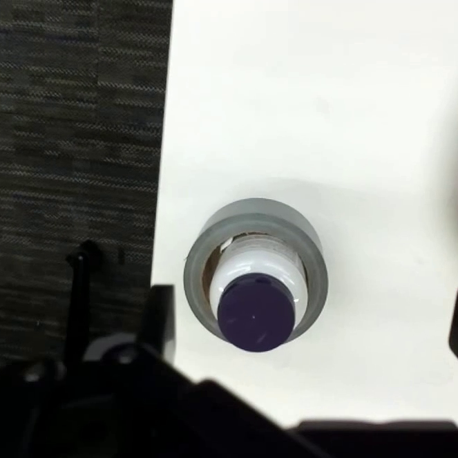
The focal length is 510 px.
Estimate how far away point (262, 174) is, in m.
0.38
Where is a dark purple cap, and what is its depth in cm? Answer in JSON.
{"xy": [257, 308], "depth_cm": 29.8}
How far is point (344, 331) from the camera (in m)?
0.41
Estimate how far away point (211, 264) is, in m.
0.36
